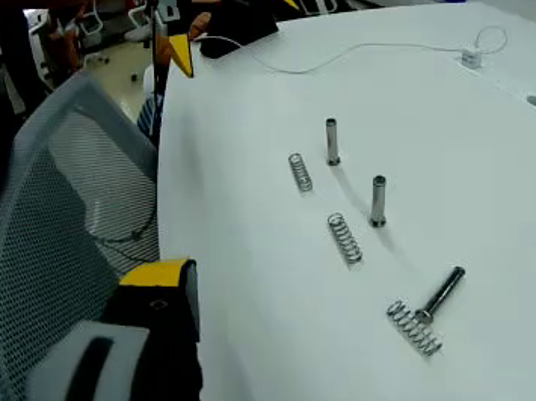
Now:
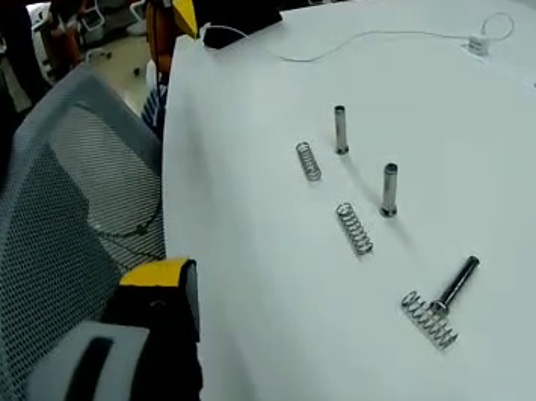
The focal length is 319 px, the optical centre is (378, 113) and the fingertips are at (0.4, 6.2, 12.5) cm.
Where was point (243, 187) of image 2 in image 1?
[237, 196]
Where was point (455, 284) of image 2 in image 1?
[440, 293]
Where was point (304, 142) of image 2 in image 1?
[296, 153]
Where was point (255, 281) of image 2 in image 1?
[249, 287]
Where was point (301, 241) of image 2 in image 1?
[293, 250]
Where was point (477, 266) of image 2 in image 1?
[462, 276]
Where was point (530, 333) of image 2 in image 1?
[516, 341]
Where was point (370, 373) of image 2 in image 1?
[357, 378]
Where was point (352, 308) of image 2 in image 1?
[341, 315]
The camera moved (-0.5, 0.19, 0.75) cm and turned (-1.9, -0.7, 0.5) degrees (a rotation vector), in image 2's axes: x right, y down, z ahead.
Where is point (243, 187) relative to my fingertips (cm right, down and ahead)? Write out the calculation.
In image 1: (237, 196)
Lens distortion: too large to triangulate
Depth by eye: about 31.3 cm
Right of the camera: about -14.4 cm
Down from the camera: about 7.9 cm
Offset = (right, down, depth) - fingertips = (-14.4, 7.9, 31.3) - (0.4, 6.2, 12.5) = (-14.8, 1.7, 18.8) cm
If I closed now, would that point be between the fingertips? no
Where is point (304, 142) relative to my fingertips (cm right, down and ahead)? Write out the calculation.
In image 1: (296, 153)
Lens distortion: small
With the camera's turn undone = (296, 153) rotated by (1.9, 0.7, -0.5) degrees = (301, 143)
Shift in x = 301 - 304 = -3 px, too small to triangulate
Depth by eye: about 37.0 cm
Right of the camera: about -8.8 cm
Down from the camera: about 3.4 cm
Offset = (right, down, depth) - fingertips = (-8.8, 3.4, 37.0) - (0.4, 6.2, 12.5) = (-9.2, -2.8, 24.5) cm
If I closed now, would that point be between the fingertips? no
